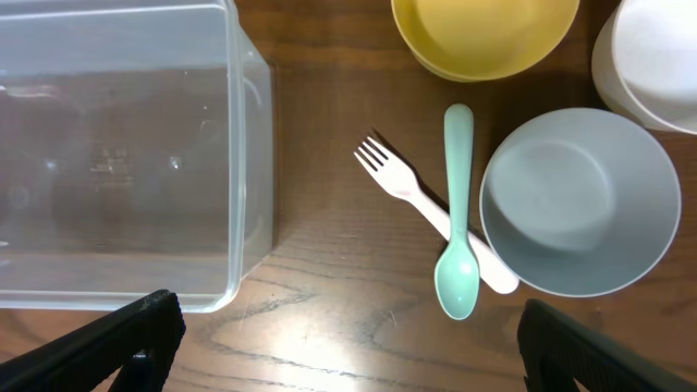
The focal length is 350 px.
Input: Looking at the image, is the grey bowl at [579, 197] situated on the gripper's left or right?
Options: right | left
Output: right
Input: Looking at the image, is the green spoon at [455, 267] situated on the gripper's left or right?
Options: right | left
Output: right
Input: Looking at the image, is the yellow bowl at [477, 39] situated on the gripper's left or right?
Options: left | right
Output: right
Input: Compute the distance along the gripper's forward axis from the finger tips to the grey bowl at [579, 197].
Options: 7.8 cm | 16.9 cm
Output: 16.9 cm
Input: Forward gap along the gripper's pointing direction between gripper tips and the green spoon at [455, 267]?
Options: 24.2 cm | 15.0 cm
Output: 15.0 cm
Input: What distance along the pointing axis separates the jaws from the yellow bowl at [477, 39]?
Options: 10.7 cm | 22.5 cm | 5.1 cm
Output: 22.5 cm
